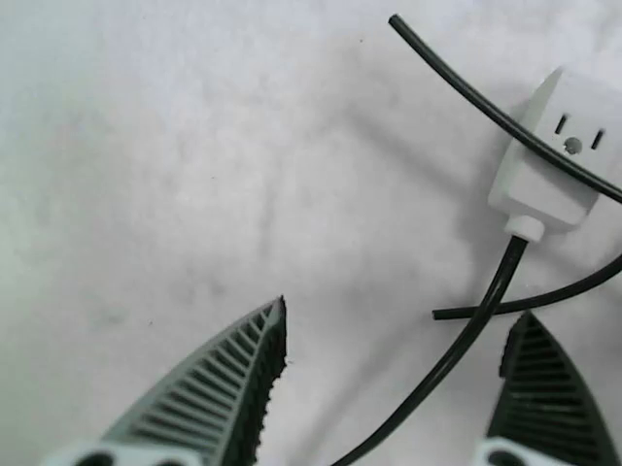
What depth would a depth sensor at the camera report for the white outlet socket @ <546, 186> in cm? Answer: About 12.7 centimetres.
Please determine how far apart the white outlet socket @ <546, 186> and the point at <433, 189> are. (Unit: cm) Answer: About 3.3 centimetres.
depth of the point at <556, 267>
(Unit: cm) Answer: About 14.2 centimetres.
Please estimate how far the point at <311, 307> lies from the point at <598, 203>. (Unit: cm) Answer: About 9.8 centimetres.
